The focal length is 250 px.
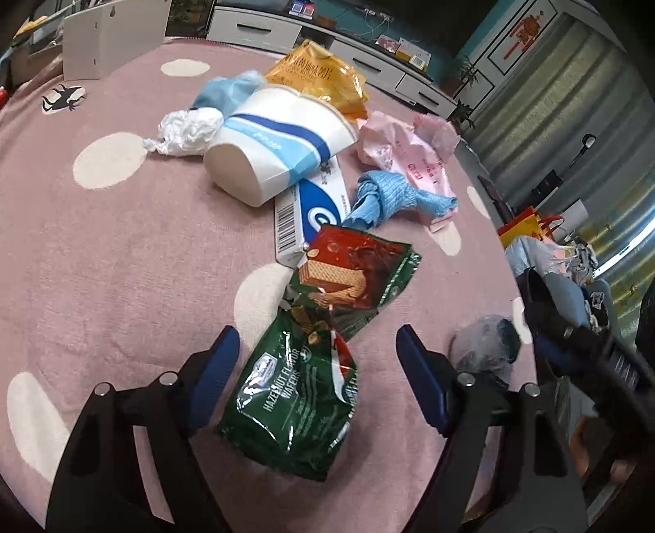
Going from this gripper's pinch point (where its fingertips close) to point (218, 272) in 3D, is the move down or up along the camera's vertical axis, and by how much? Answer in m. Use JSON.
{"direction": "up", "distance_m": 0.030}

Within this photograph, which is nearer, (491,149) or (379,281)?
(379,281)

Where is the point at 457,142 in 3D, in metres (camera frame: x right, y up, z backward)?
(0.230, 0.201, -0.334)

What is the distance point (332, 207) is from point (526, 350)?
31.5cm

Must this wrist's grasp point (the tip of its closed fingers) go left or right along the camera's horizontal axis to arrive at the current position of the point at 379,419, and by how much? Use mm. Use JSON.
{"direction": "right", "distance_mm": 38}

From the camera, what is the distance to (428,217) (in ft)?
0.74

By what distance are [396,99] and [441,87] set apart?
551mm

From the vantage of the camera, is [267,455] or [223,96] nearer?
[267,455]

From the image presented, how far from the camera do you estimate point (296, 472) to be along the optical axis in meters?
0.08

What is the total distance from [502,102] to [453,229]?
275.9 cm

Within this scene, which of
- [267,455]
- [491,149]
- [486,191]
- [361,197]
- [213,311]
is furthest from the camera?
[491,149]

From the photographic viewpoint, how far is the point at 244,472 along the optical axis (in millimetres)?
90

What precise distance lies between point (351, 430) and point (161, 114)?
299mm

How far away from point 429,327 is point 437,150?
30.7 cm

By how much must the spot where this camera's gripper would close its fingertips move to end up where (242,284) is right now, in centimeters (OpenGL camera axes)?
(-4.3, 2.3, -0.9)

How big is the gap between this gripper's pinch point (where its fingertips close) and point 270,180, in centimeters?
8.6

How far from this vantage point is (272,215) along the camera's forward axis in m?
0.17

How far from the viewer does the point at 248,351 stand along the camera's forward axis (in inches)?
4.88

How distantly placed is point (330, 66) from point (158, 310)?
0.28 meters

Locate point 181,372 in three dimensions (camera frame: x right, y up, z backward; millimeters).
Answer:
(-46, -37, -71)

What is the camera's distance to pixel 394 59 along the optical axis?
4.422ft

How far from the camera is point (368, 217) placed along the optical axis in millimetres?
175

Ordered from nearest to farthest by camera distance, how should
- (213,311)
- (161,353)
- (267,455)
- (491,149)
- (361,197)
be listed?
(267,455) → (161,353) → (213,311) → (361,197) → (491,149)

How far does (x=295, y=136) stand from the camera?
0.15 meters

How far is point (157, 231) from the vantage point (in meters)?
0.13

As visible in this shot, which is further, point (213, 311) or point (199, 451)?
point (213, 311)

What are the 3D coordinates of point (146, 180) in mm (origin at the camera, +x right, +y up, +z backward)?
(-122, 60, -142)
